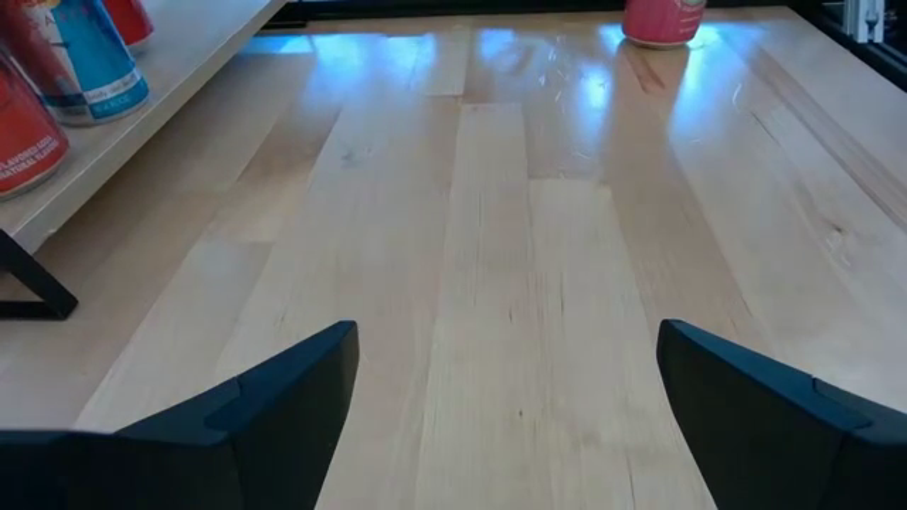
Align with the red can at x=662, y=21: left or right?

right

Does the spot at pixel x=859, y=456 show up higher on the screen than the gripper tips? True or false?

false

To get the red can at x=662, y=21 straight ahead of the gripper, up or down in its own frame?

up

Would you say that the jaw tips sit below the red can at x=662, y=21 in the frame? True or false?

true

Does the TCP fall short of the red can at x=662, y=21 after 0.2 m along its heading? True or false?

true

